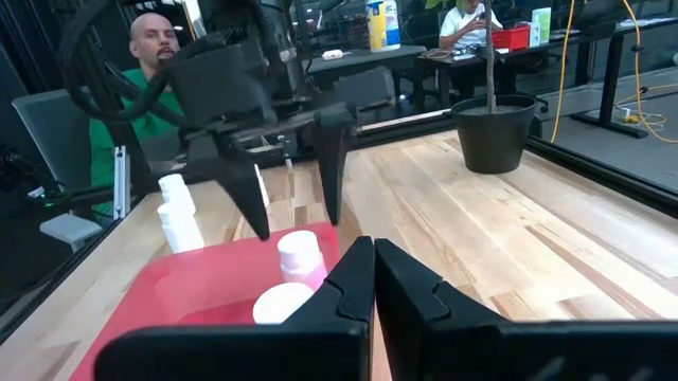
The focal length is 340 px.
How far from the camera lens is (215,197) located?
0.660m

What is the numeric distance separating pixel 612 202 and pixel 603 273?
0.145 metres

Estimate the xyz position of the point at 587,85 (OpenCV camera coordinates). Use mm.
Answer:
(2618, -1176, 3668)

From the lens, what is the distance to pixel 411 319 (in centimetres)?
6.5

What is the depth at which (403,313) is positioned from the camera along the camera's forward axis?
70 millimetres

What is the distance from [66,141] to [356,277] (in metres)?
1.830

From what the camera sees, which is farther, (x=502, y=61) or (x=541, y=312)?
(x=502, y=61)

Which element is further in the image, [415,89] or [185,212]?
[415,89]

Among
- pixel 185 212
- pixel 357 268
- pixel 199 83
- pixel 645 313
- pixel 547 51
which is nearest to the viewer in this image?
pixel 357 268

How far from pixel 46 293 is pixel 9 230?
7.784 feet

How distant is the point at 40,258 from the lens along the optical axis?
7.242 ft

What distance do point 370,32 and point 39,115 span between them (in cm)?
136.9

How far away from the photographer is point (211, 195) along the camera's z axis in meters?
0.677

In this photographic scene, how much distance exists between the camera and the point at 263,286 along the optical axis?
14.11 inches

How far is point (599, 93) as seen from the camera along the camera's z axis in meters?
3.581

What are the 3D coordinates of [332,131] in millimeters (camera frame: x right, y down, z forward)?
(-9, -42, 230)

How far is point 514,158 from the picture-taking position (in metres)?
0.527

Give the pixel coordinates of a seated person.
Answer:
(159, 64)
